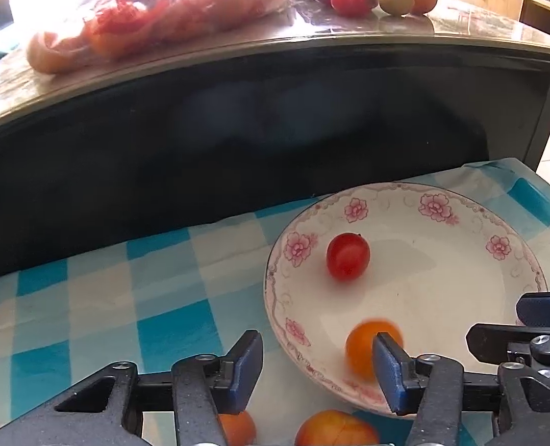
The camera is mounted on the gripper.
the checked cloth at pixel column 92, row 296 range from camera: 26.0 cm
the surface at column 525, row 380 distance from viewpoint: 7.6 cm
the surface at column 114, row 188 depth beyond the surface at column 519, row 371: 18.0 cm
the surface at column 347, row 96-to-surface at column 420, row 134 depth gap: 3.9 cm
the surface at column 215, row 105 distance from viewpoint: 23.9 cm
